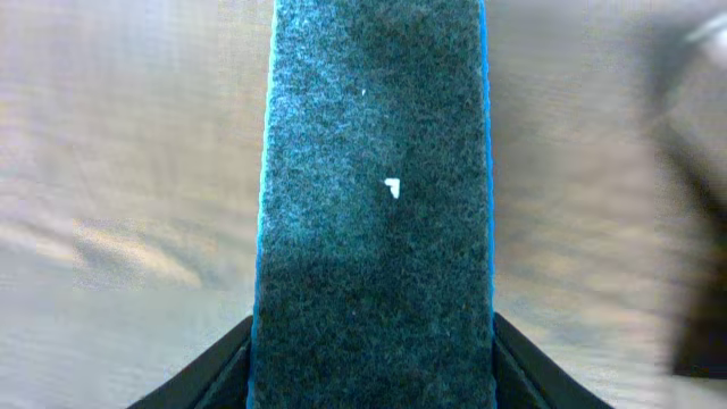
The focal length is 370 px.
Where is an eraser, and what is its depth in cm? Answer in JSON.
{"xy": [375, 205], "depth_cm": 8.2}
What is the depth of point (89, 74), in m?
0.20
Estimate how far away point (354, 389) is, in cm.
7.5
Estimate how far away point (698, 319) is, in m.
0.16
